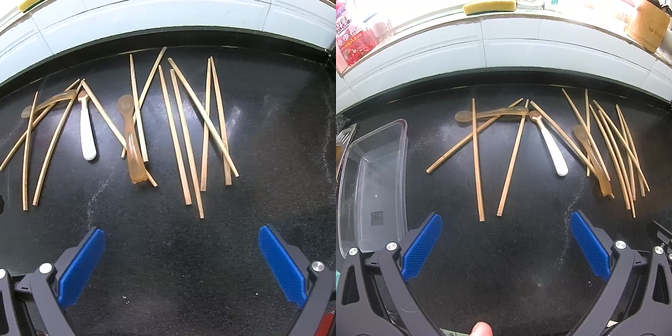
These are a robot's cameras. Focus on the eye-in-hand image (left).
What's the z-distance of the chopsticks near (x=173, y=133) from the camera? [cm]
23 centimetres or so.
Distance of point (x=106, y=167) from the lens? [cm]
Looks like 22 centimetres.
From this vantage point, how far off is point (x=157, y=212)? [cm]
Close to 20 centimetres.
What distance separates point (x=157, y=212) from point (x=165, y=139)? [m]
Around 0.09 metres.
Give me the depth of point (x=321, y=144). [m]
Maybe 0.21 metres.
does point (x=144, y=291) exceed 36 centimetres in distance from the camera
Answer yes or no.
No
